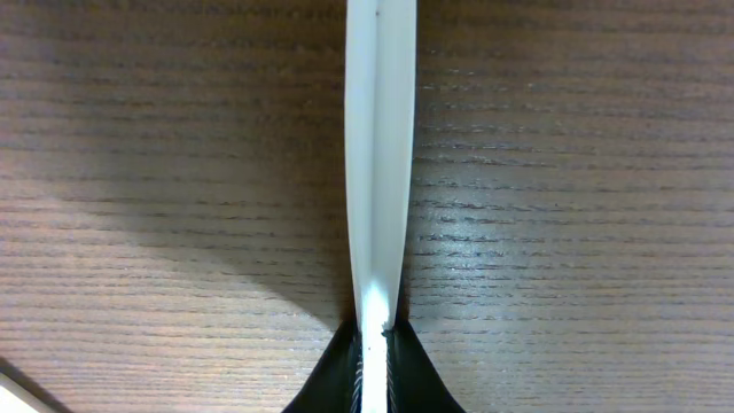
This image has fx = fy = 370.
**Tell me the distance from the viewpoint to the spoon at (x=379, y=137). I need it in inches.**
2.6

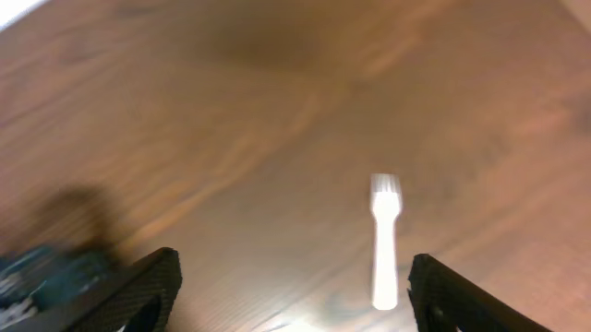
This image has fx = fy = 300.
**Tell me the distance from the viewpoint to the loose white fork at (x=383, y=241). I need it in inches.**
14.0

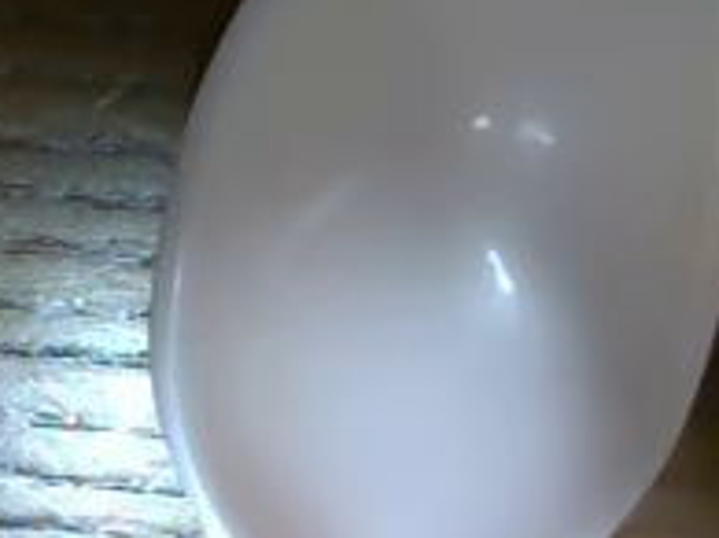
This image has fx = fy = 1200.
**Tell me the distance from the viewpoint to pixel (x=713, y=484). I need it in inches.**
3.4

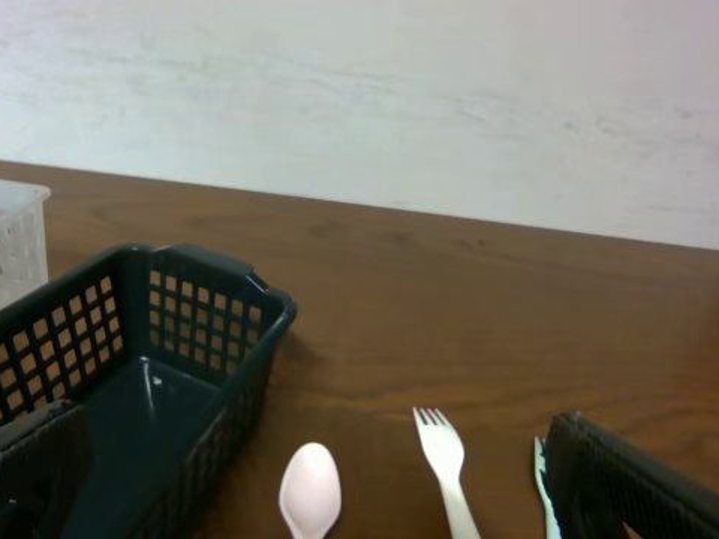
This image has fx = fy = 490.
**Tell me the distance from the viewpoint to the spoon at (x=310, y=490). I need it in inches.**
10.3

